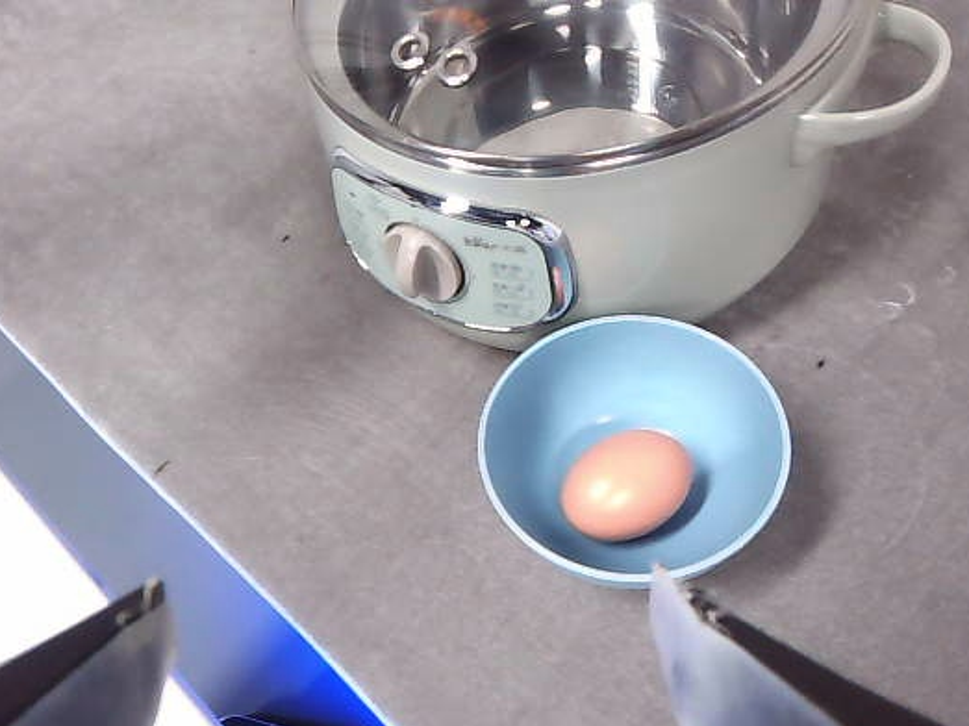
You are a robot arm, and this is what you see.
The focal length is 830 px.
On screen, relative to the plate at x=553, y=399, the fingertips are lower.
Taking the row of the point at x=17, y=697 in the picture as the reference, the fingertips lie above it.
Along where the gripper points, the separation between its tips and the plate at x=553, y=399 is 0.24 m.
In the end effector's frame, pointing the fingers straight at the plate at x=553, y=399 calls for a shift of 0.06 m to the right and 0.04 m down.
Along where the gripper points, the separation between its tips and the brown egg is 0.19 m.
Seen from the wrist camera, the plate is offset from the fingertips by 0.06 m to the right.
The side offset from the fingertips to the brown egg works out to 0.09 m to the right.
